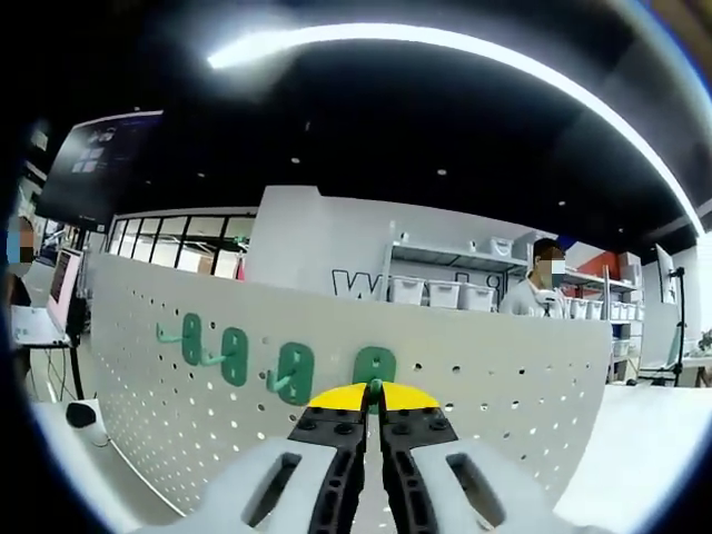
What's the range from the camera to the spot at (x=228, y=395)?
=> 13.9 cm.
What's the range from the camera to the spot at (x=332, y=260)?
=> 269.0 cm.
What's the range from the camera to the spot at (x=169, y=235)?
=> 353.2 cm.
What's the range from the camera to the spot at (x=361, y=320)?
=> 14.4 cm.
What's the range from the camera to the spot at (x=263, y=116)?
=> 180.4 cm.
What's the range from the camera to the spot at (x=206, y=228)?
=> 353.8 cm.
